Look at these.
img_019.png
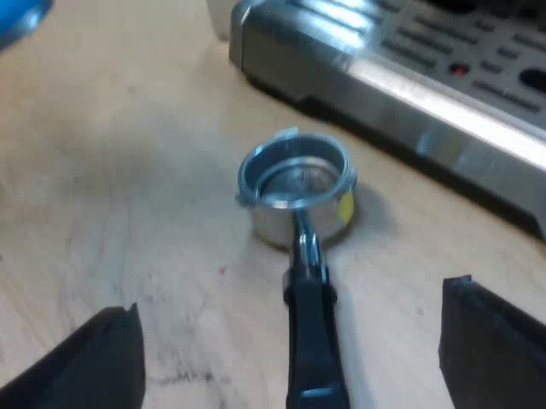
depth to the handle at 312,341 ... 22.3 centimeters
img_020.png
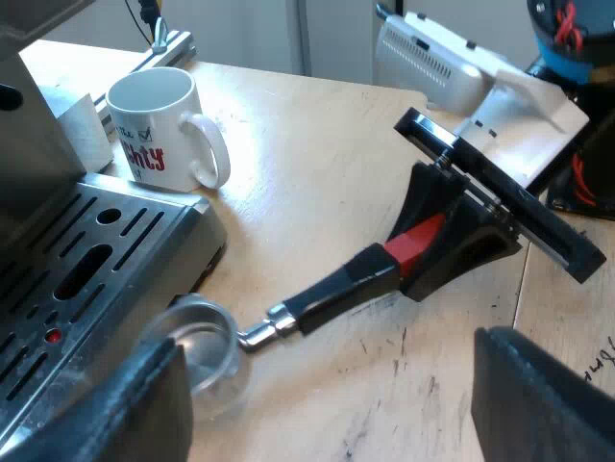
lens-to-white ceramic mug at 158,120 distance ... 50.9 centimeters
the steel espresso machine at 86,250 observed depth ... 43.7 centimeters
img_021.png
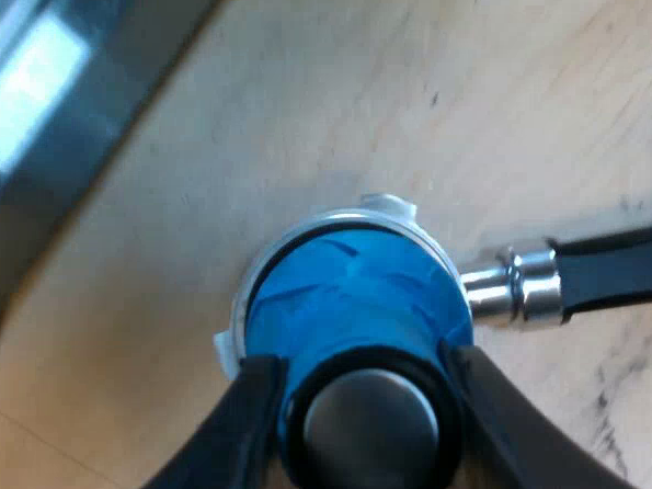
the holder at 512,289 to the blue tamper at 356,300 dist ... 8.2 centimeters
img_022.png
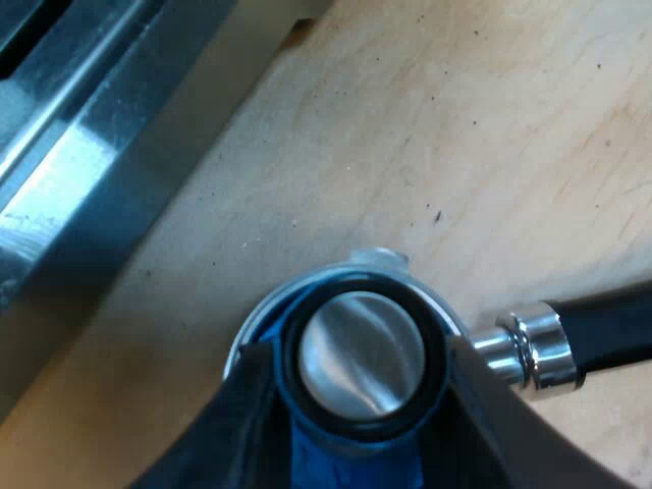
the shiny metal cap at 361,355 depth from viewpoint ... 8.9 centimeters
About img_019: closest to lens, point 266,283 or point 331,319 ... Point 331,319
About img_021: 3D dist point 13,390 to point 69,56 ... 9.9 centimeters
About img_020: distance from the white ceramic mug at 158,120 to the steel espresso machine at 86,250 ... 13.8 centimeters
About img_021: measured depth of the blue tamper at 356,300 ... 12.3 centimeters
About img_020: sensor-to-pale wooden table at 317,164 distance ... 59.2 centimeters
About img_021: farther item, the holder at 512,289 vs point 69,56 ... The holder at 512,289
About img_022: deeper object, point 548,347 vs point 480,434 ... Point 548,347
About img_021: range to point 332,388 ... 8.8 centimeters
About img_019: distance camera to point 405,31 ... 30.6 centimeters
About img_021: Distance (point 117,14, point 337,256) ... 7.5 centimeters
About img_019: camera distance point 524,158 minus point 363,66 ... -5.2 centimeters
